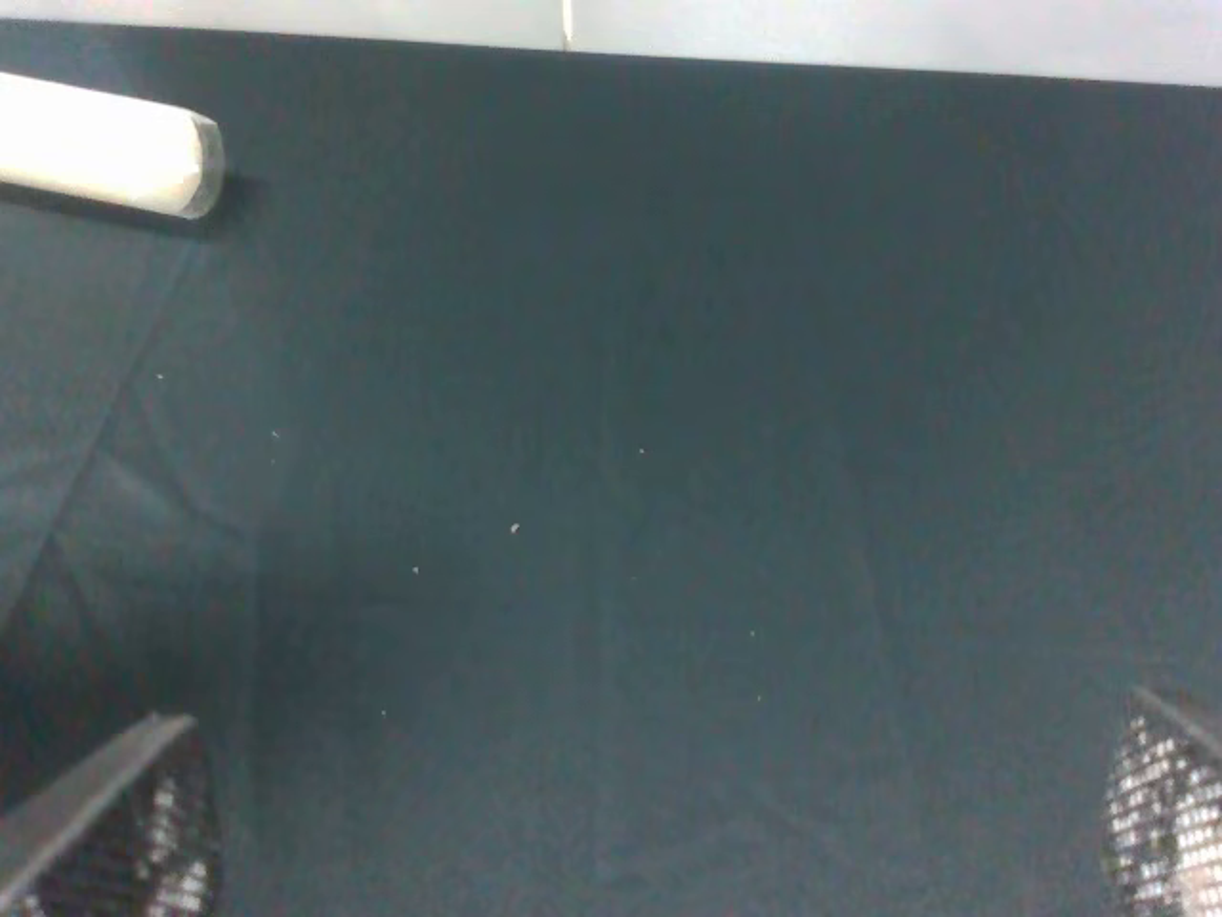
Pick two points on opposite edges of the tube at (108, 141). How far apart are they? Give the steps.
True size ≈ 4.9 cm
Edge pixels: (97, 201), (118, 96)
Apparent size = √((118 − 97)² + (201 − 96)²) = 107 px
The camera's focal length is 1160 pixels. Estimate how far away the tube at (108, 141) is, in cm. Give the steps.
Distance = focal length × true size / apparent size = 1160 × 4.9 / 107 = 53.1 cm
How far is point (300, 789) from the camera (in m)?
0.380
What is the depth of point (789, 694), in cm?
40.2
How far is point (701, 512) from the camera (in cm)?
44.9
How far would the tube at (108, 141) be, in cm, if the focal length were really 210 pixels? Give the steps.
Distance = focal length × true size / apparent size = 210 × 4.9 / 107 = 9.6 cm
